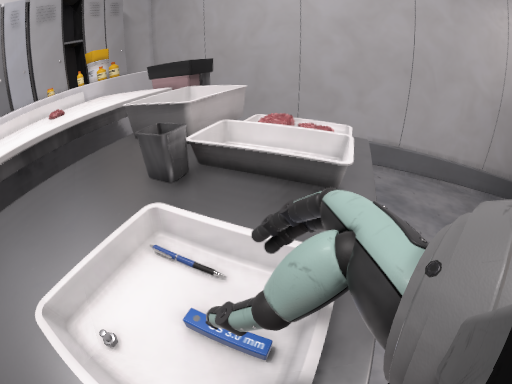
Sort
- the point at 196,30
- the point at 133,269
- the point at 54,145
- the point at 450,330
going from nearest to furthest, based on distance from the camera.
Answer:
the point at 450,330 < the point at 133,269 < the point at 54,145 < the point at 196,30

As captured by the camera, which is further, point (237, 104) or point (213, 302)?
point (237, 104)

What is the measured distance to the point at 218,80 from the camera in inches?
99.30

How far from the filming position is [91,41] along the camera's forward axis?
5.049ft

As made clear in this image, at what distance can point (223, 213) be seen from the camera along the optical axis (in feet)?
1.398

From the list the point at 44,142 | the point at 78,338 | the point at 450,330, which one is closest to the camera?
the point at 450,330

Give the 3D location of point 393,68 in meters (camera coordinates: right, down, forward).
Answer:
(1.334, -1.199, 1.736)

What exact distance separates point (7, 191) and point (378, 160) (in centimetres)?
331.5

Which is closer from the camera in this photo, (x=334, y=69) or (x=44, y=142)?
(x=44, y=142)

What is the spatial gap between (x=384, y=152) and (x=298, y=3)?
5.876ft

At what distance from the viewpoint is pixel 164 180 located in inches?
20.56

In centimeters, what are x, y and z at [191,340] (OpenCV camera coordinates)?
(-7.3, 16.7, 21.6)

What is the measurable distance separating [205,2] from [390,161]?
2.793 m

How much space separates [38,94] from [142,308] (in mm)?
2244

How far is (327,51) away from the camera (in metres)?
1.918

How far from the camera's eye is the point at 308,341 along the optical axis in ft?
0.597

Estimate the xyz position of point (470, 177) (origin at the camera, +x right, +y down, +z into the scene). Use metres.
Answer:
(2.420, -0.164, 1.799)

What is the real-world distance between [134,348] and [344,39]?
2510mm

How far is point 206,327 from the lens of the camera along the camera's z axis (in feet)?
0.700

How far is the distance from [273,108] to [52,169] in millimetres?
2249

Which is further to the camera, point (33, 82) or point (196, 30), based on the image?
point (196, 30)

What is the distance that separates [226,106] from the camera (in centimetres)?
87.9

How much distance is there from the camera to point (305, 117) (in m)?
2.375
